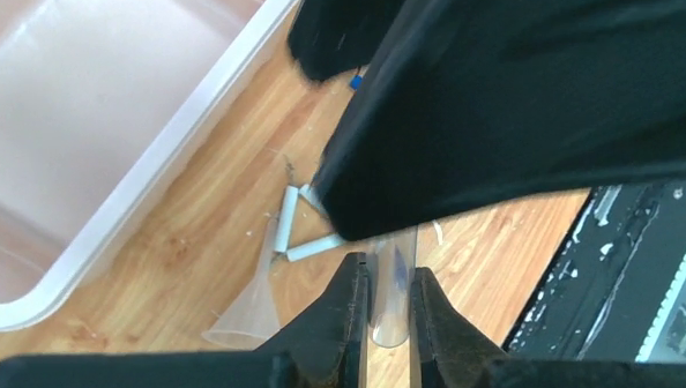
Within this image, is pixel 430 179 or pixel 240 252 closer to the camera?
pixel 430 179

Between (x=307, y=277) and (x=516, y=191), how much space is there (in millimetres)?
360

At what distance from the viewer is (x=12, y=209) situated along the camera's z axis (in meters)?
0.391

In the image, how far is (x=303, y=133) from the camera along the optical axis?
0.438m

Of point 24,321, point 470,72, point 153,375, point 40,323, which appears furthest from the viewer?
point 40,323

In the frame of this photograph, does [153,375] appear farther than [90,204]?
No

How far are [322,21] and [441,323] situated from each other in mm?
64

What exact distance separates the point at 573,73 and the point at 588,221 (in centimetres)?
46.5

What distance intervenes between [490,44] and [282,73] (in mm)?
406

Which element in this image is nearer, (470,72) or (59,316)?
(470,72)

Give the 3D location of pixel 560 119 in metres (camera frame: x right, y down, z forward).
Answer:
(0.028, -0.010, 0.062)

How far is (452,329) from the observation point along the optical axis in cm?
9.0

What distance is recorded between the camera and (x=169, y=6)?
1.433ft

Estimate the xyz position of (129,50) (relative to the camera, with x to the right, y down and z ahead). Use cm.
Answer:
(-17.1, -11.6, 42.5)

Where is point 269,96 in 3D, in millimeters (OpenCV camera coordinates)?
(-62, -84, 440)

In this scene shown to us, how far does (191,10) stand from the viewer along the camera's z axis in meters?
0.439

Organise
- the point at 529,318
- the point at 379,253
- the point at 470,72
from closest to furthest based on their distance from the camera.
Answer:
the point at 470,72, the point at 379,253, the point at 529,318

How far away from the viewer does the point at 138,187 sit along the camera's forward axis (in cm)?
26.7

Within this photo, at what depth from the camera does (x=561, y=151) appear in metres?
0.065

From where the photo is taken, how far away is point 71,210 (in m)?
0.397

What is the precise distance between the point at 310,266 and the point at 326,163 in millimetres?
357

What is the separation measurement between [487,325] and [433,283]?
345 millimetres

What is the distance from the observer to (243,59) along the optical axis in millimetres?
289
